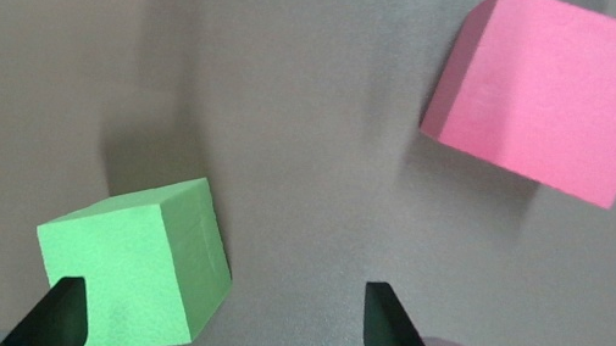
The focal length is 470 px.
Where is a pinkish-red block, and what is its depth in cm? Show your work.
Pixel: (538, 96)
Edges: (516, 171), (582, 9)
Apparent size = √((582 - 516)² + (171 - 9)²) = 175 px
Physical size ≈ 5.8 cm
Distance = focal length · physical size / apparent size = 470 · 5.8 / 175 = 15.6 cm
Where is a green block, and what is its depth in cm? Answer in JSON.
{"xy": [145, 249], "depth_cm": 19.6}
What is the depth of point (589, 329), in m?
0.22
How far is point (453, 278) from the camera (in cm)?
22.8
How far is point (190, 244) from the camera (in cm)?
21.2
